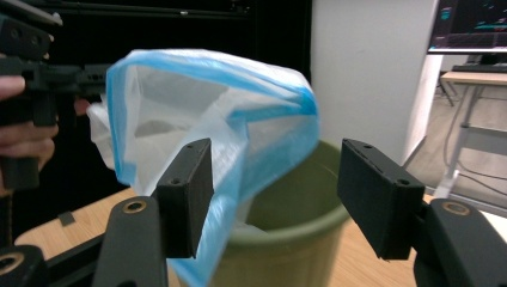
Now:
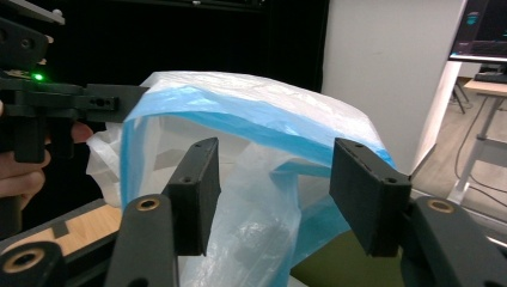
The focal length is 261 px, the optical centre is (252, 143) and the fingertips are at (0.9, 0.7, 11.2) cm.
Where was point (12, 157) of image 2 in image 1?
[31, 124]
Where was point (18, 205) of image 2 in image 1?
[36, 165]
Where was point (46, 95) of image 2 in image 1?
[55, 73]
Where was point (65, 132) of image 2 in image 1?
[68, 104]
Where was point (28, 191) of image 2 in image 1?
[43, 154]
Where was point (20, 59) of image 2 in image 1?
[30, 51]
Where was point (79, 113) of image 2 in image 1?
[80, 87]
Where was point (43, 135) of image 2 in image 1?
[54, 109]
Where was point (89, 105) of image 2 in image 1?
[87, 80]
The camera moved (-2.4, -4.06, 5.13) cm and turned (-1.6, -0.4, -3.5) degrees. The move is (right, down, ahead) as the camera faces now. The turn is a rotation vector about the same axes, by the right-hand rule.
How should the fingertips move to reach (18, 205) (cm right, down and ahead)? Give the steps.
Match in image 1: (36, 165)
Lens distortion: small
With the camera's turn undone = (36, 165) rotated by (1.6, 0.4, 3.5) degrees = (39, 145)
Shift in y = 145 - 205 = -60 px
Pixels from centre = 145 - 143 = 2 px
Depth = (focal length * move down - pixels from centre * move ahead) / shift = (261 * (-4.06) - 2 * 5.13) / (-60) = (-1059.66 - 10.26) / (-60) = -1069.92 / (-60) = 17.8 cm
Right of the camera ~ -16.1 cm
Down from the camera ~ 4.3 cm
Offset = (right, down, depth) - fingertips = (-16.1, 4.3, 17.8) - (0.9, 0.7, 11.2) = (-17.0, 3.6, 6.6) cm
Would closing now pinch that exact spot? no
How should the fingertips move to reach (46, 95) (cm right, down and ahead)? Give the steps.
Match in image 1: (55, 73)
Lens distortion: small
With the camera's turn undone = (55, 73) rotated by (1.6, 0.4, 3.5) degrees = (61, 54)
Shift in y = 54 - 95 = -41 px
Pixels from centre = 54 - 143 = -89 px
Depth = (focal length * move down - pixels from centre * move ahead) / shift = (261 * (-4.06) - (-89) * 5.13) / (-41) = (-1059.66 - (-456.57)) / (-41) = -603.09 / (-41) = 14.7 cm
Right of the camera ~ -11.8 cm
Down from the camera ~ -2.7 cm
Offset = (right, down, depth) - fingertips = (-11.8, -2.7, 14.7) - (0.9, 0.7, 11.2) = (-12.7, -3.4, 3.5) cm
Would closing now pinch that exact spot? no
